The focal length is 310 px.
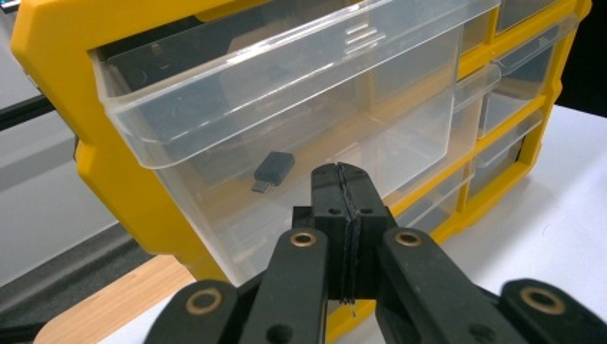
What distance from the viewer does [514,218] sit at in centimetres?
35.9

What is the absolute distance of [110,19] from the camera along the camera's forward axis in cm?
9.4

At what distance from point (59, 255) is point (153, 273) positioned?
1192mm

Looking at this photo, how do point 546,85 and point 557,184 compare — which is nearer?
point 546,85

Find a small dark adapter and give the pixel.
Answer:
[269,171]

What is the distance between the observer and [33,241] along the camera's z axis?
46.95 inches

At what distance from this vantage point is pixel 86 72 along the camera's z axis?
0.314 ft

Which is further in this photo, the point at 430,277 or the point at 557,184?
the point at 557,184

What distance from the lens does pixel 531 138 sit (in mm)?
365

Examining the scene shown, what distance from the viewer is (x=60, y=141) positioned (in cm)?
109.5

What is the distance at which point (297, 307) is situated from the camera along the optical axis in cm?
5.3

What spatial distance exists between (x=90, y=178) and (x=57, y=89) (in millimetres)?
32

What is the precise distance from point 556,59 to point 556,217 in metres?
0.17

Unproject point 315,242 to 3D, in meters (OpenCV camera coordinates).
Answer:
(0.003, 0.017, 0.073)

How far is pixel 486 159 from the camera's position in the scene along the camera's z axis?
30.2 centimetres

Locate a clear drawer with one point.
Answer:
(287, 93)

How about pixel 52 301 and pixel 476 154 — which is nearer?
pixel 476 154

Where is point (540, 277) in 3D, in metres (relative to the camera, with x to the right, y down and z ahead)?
(0.233, 0.104, 0.304)

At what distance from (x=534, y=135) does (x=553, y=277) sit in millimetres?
159
